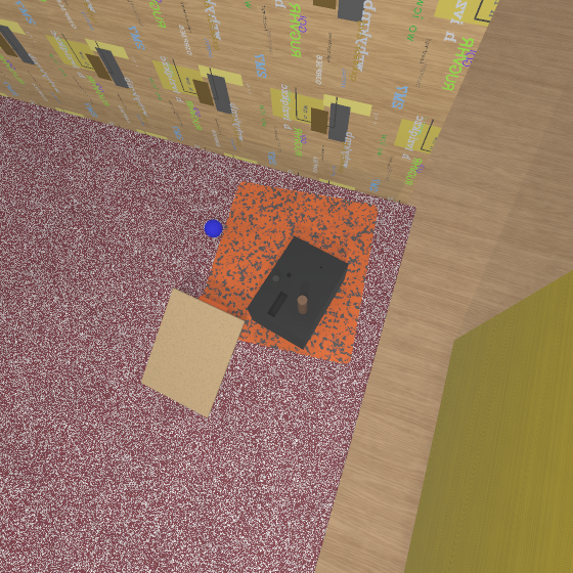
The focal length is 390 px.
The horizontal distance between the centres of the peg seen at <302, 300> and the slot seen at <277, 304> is 4.2cm.
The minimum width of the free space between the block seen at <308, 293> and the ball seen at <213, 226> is 14.6cm.
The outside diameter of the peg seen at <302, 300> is 1.5cm.
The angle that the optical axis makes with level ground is 70°.
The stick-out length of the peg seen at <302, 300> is 5.2cm.
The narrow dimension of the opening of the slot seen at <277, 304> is 1.4cm.
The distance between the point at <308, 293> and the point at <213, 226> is 24.0cm.
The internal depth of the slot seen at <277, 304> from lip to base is 1.8cm.
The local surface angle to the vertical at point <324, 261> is 89°.
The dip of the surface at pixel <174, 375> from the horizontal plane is 28°.
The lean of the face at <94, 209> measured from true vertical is 90°.
